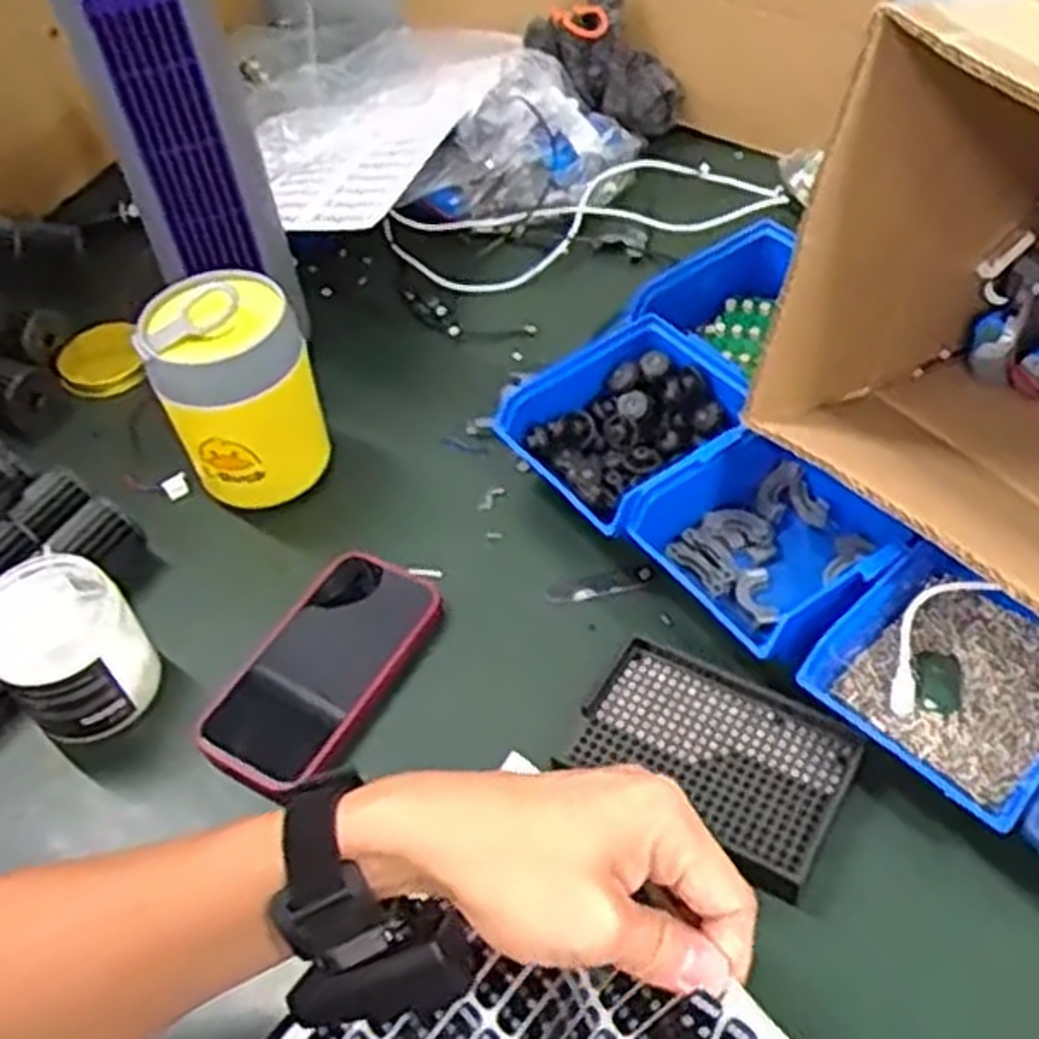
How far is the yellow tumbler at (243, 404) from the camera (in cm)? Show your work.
Endpoints: (187, 278), (297, 498)
Real size ≈ 15.6 cm
Size in the image = √((297 - 187)² + (498 - 278)²) = 246 px
Focal length ≈ 1090 px
Distance from the camera = focal length × real size / size in the image = 1090 × 15.6 / 246 = 69.1 cm
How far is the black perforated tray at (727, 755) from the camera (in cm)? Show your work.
Endpoints: (585, 705), (831, 828)
Real size ≈ 14.0 cm
Size in the image = √((831 - 585)² + (828 - 705)²) = 275 px
Distance from the camera = focal length × real size / size in the image = 1090 × 14.0 / 275 = 55.5 cm
